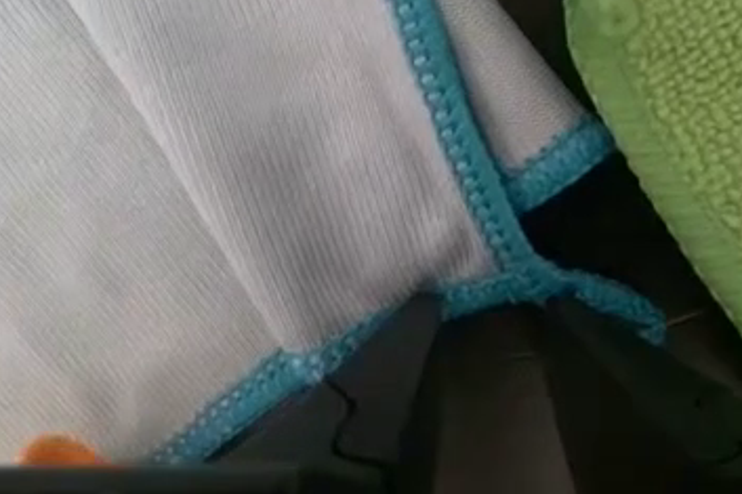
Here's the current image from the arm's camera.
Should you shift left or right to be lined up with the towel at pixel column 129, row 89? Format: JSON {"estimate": "left"}
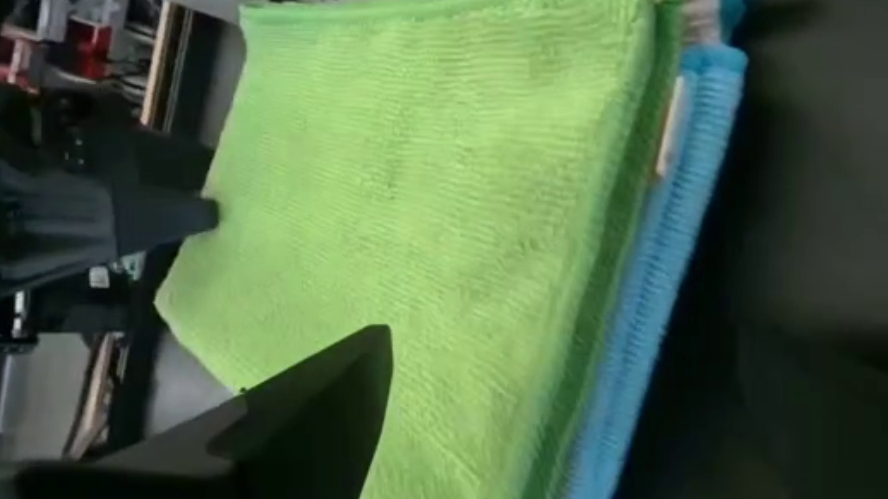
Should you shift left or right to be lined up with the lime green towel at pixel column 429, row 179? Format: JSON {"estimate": "left"}
